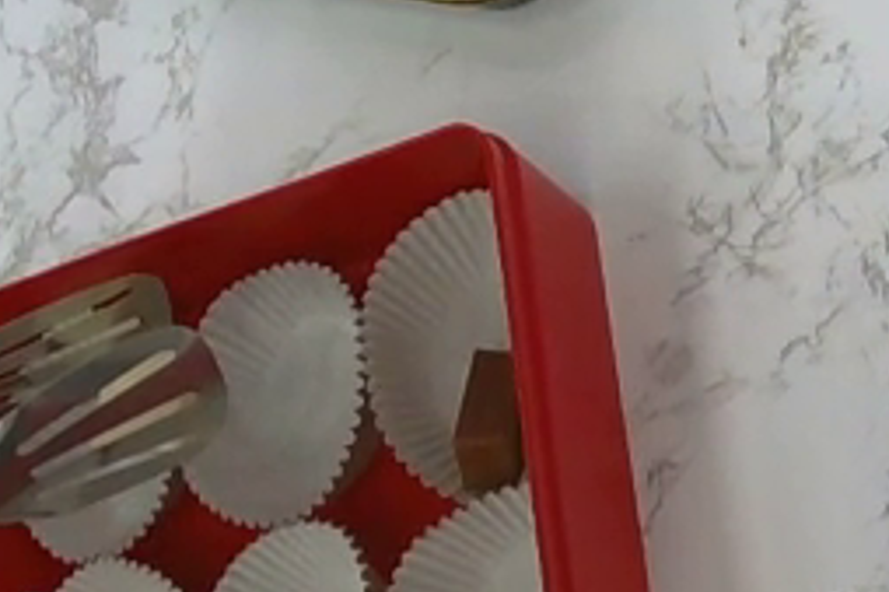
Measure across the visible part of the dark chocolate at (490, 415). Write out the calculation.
Actual size ≈ 3.9 cm
Edges: (490, 352), (490, 492)
Size in the image = 492 − 352 = 140 px
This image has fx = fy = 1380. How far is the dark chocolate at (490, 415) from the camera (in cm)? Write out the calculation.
Depth = focal length × actual size ÷ size in the image = 1380 × 3.9 ÷ 140 = 38.4 cm
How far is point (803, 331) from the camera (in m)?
0.360
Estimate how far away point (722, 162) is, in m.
0.380
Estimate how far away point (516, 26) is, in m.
0.420
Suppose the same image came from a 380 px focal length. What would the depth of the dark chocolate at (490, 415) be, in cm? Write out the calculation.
Depth = focal length × actual size ÷ size in the image = 380 × 3.9 ÷ 140 = 10.6 cm
